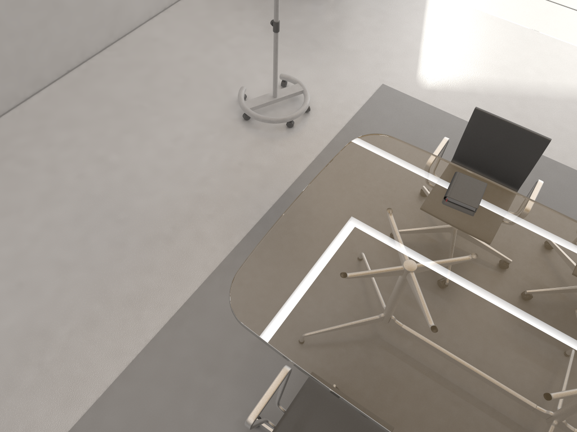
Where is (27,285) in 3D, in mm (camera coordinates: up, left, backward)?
(-401, 1502, -2880)

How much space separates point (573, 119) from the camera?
12.7 feet

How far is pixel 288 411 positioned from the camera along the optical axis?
2106mm

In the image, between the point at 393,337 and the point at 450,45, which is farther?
the point at 450,45

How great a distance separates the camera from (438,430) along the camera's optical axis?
5.92 feet

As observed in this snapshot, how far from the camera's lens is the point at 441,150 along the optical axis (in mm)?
2737

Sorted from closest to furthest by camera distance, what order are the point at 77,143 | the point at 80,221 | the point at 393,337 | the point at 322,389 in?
the point at 393,337
the point at 322,389
the point at 80,221
the point at 77,143

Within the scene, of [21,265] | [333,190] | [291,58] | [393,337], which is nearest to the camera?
[393,337]

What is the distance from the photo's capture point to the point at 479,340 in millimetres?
2012

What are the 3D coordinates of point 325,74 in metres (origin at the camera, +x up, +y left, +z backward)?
(1.16, -0.30, -4.09)

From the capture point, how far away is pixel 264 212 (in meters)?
3.25

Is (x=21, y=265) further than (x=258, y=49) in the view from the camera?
No

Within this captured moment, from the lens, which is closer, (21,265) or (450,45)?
(21,265)

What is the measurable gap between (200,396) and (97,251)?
1.11 m

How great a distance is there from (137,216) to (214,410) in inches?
52.5

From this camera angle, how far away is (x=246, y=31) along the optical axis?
4404 mm

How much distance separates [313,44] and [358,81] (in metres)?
0.60

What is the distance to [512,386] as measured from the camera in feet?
6.26

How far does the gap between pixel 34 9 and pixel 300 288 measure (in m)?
2.88

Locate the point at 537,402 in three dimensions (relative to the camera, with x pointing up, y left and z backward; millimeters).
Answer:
(-701, -934, -1875)

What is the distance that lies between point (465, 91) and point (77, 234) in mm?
3091

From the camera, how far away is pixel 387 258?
87.5 inches

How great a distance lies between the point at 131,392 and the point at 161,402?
17cm
